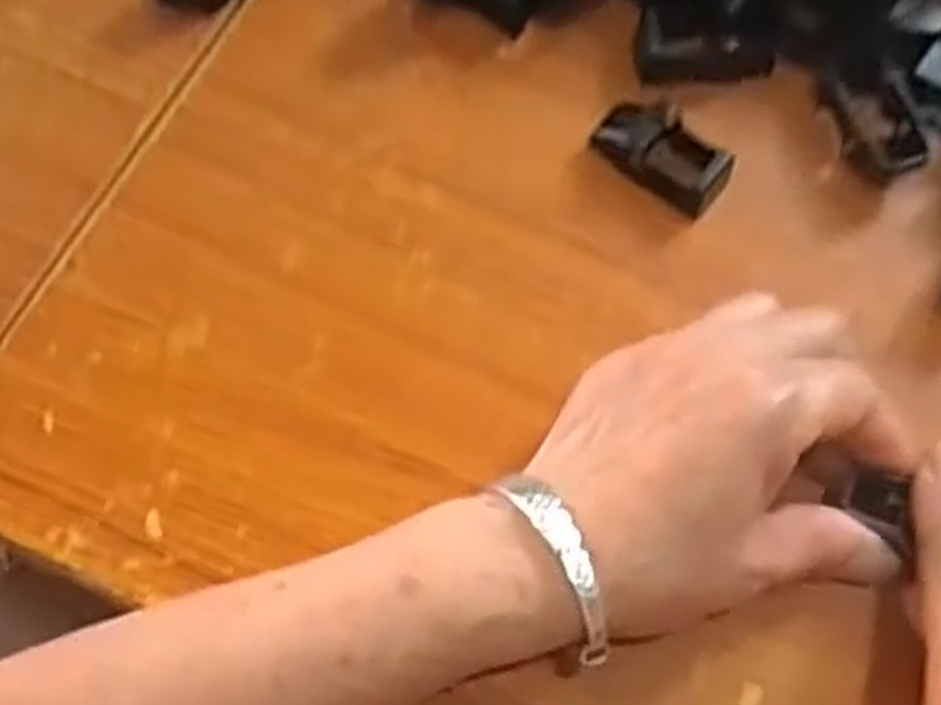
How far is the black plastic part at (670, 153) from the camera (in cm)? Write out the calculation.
Endpoints: (607, 111), (718, 197)
Physical span ~ 4.9 cm
Apparent span = sqrt((718 - 607)**2 + (197 - 111)**2) = 140 px
Focal length ~ 1180 px
Depth = focal length * physical span / apparent span = 1180 * 4.9 / 140 = 41.3 cm
